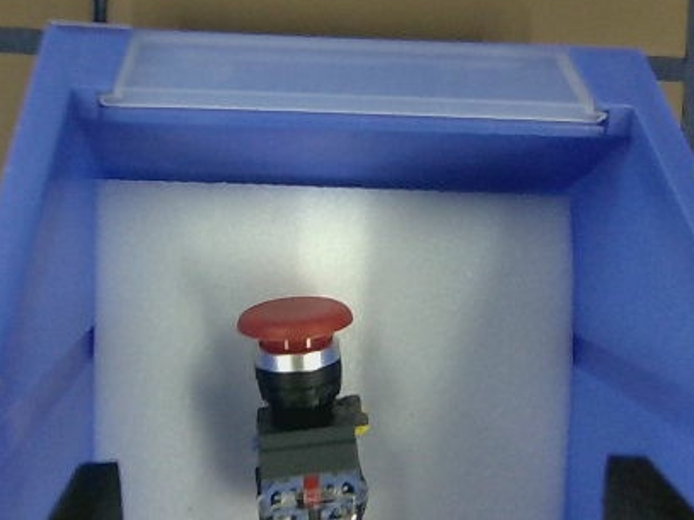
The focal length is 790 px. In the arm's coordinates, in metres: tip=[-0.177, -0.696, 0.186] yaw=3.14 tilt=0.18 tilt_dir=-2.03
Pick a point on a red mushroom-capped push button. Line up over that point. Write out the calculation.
Red mushroom-capped push button: at (287, 324)
Where the gripper would land: (314, 386)
Gap right in the picture ≈ -0.008 m
Gap up in the picture ≈ 0.020 m
Picture right, in the arm's axes = (cos(yaw), sin(yaw)) = (cos(3.14), sin(3.14)) = (-1.000, 0.002)
Picture up, in the arm's axes = (-sin(yaw), cos(yaw)) = (-0.002, -1.000)
Move = gap right * picture right + gap up * picture up = -0.008 * (-1.000, 0.002) + 0.020 * (-0.002, -1.000) = (0.008, -0.020) m
Goal = tip + move = (-0.177, -0.696) + (0.008, -0.020) = (-0.169, -0.716) m
Distance to move = sqrt(0.008^2 + (-0.020)^2) = 0.022 m
Lined up already (within 0.02 m)? 0.022 >= 0.02, so no
